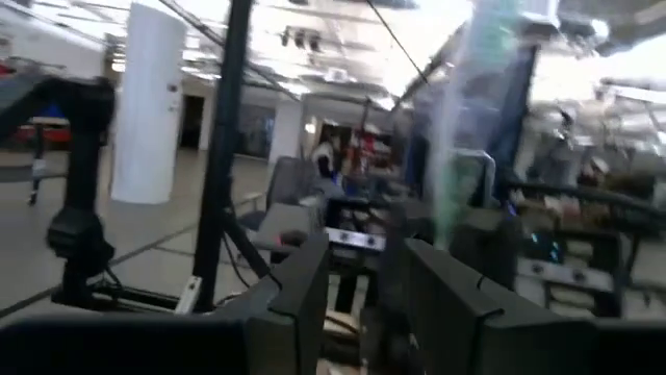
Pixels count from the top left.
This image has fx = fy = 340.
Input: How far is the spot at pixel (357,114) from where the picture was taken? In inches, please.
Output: About 200.1 in from the camera.
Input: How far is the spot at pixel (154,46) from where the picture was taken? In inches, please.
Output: About 146.4 in from the camera.
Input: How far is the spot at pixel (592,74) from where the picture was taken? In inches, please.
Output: About 162.9 in from the camera.
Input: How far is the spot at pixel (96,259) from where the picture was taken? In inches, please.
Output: About 25.2 in from the camera.
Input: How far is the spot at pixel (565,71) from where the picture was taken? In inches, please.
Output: About 161.3 in from the camera.
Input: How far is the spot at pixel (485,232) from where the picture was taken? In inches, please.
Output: About 7.6 in from the camera.
